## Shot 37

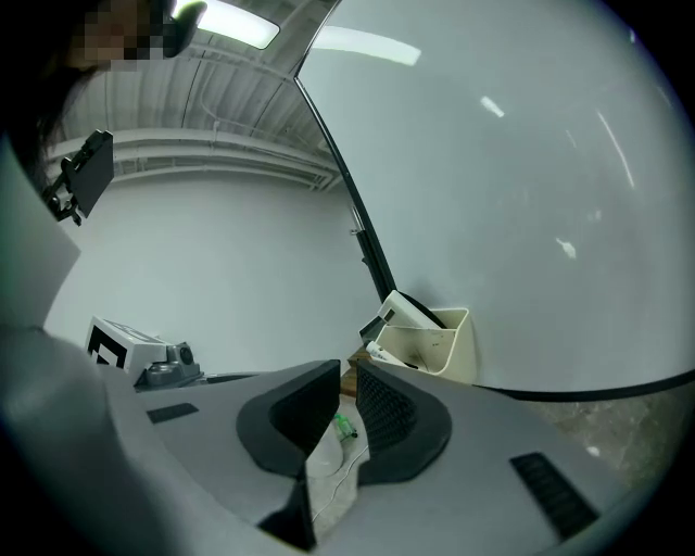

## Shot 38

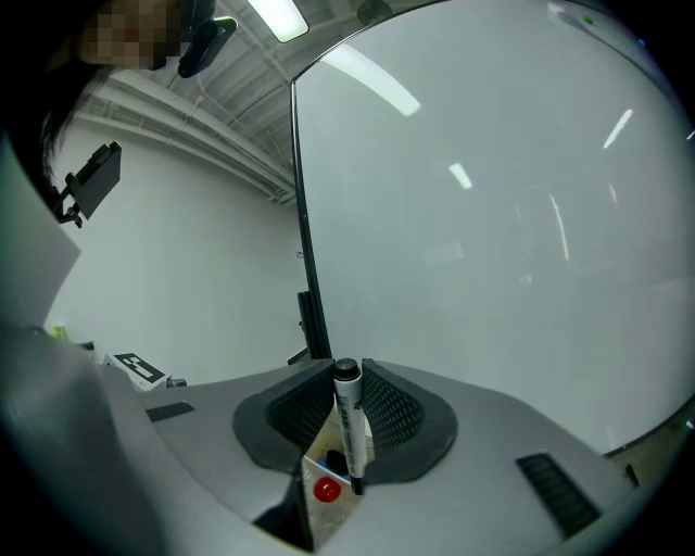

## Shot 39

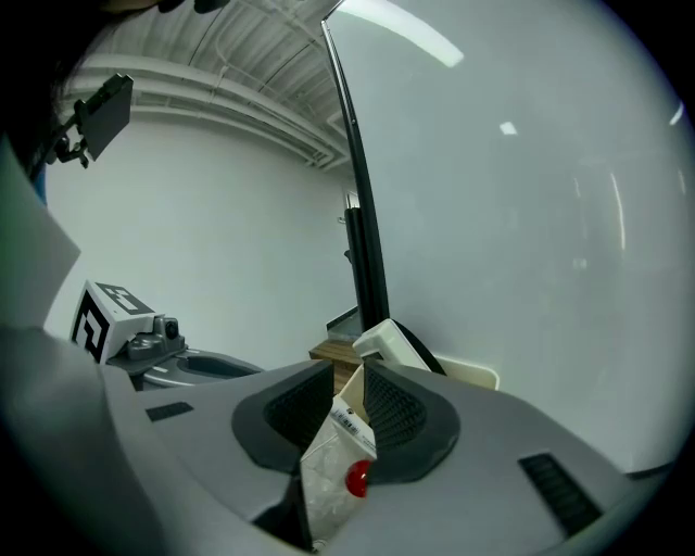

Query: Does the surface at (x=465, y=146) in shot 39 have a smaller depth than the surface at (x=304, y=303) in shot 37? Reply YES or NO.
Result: YES
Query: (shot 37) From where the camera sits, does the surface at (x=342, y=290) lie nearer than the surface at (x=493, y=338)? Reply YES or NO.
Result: NO
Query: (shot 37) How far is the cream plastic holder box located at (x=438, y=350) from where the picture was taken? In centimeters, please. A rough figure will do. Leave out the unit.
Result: 18
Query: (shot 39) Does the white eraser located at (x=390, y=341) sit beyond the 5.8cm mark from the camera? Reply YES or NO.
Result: YES
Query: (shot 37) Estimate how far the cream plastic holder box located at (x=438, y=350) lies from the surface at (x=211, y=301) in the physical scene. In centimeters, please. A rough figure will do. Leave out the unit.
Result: 143
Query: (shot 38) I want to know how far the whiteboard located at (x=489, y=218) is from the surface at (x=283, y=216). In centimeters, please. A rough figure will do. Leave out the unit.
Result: 256
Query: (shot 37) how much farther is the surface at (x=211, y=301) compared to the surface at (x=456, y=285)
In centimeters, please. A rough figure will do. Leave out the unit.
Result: 83
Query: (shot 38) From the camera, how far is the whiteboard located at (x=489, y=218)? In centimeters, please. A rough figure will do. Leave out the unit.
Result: 12
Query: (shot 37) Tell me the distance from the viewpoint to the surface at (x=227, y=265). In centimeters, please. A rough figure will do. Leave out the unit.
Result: 118
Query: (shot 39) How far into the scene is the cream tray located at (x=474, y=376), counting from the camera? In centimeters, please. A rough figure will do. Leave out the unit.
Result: 11
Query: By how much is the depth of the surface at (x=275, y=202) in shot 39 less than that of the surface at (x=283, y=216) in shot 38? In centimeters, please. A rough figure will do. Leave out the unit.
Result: 77
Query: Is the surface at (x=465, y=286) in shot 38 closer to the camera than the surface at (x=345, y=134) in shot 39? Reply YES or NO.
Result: YES
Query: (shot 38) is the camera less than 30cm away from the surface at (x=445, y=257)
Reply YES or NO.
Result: YES
